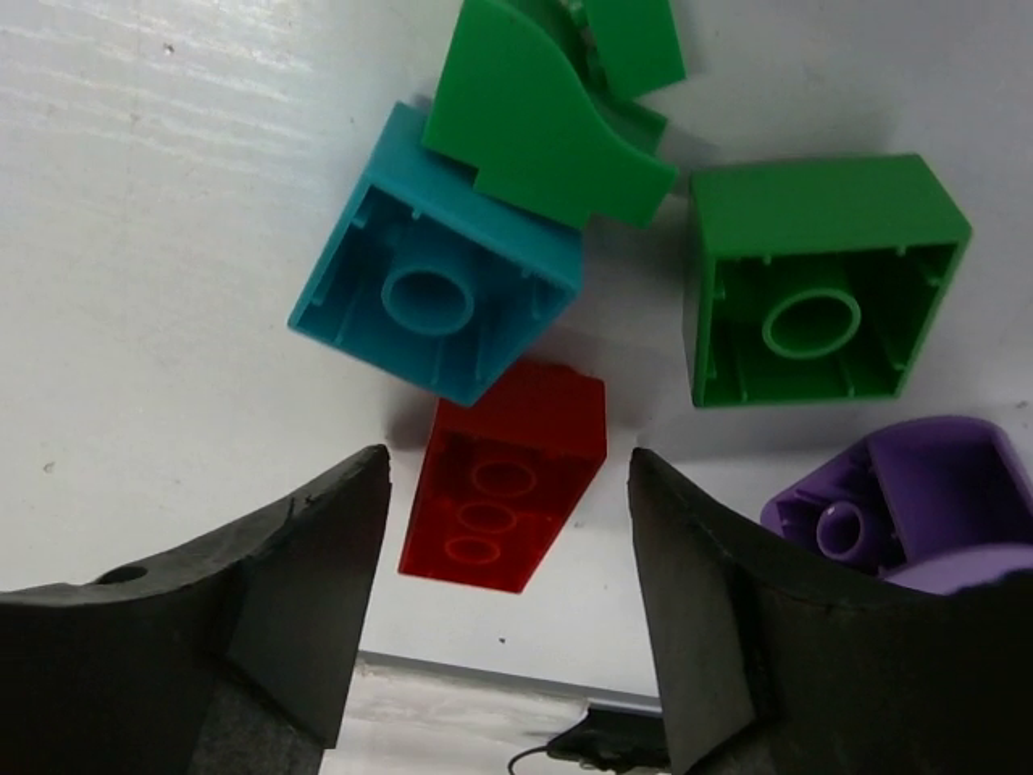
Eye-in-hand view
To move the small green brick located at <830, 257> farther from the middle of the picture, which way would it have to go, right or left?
right
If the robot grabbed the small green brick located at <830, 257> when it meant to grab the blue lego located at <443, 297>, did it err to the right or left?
right
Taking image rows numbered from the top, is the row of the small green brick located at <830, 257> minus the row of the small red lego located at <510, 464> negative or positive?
negative
